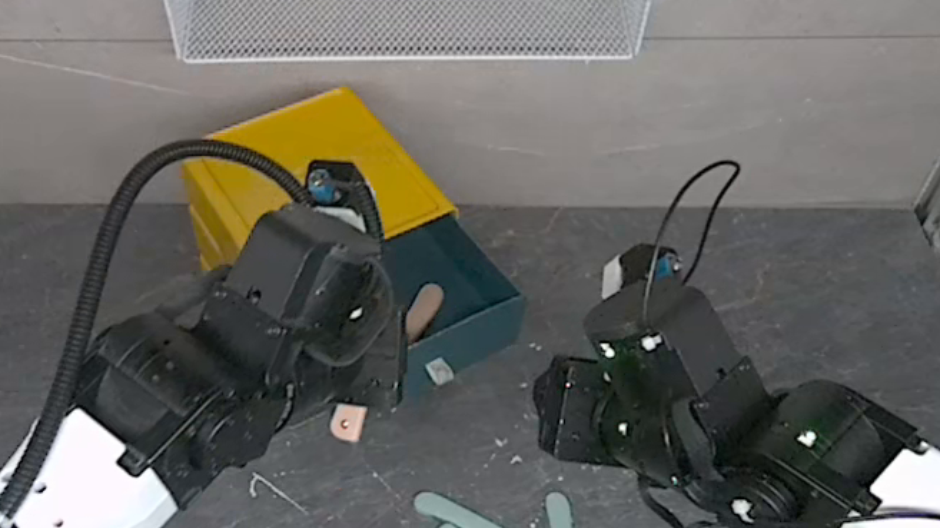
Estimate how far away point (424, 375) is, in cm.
86.5
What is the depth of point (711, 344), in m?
0.56
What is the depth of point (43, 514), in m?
0.45
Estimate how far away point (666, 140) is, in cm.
119.0
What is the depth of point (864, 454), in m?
0.52
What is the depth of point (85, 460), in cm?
45.9
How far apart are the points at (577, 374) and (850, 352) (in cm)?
57.3
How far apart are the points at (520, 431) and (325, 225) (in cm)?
58.1
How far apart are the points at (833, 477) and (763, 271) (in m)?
0.72
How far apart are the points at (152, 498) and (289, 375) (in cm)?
10.0
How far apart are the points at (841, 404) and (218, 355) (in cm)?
31.7
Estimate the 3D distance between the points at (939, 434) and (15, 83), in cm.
102.5
